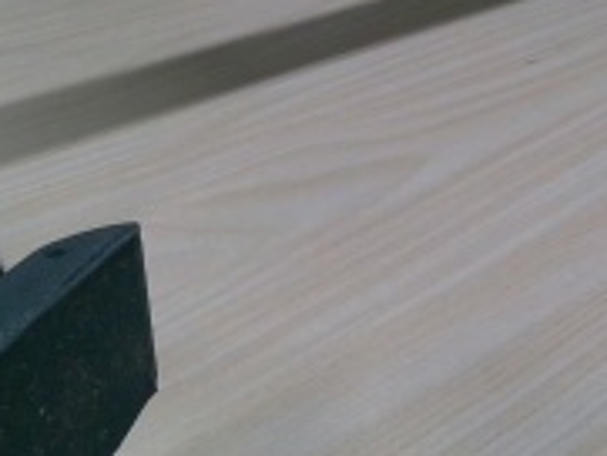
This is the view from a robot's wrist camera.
> The point at (98, 216) is how far from the camera (millimeters)? Number only.
289
> From this vantage point, how far off is the point at (233, 179) (millimeters)? Number only.
301
> Is the camera closer to the point at (5, 159) than to the point at (253, 8)?
yes
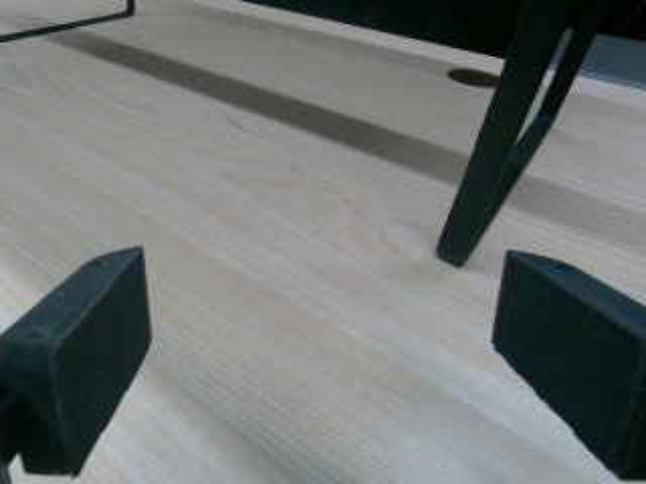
> The point at (305, 186) is how far from the camera (millimeters)? Number only.
328
> From this vantage point, how far off is the point at (85, 115) (millimeters)? Number only.
382
> Is the camera closer to the point at (332, 444) than to the point at (301, 176)?
yes
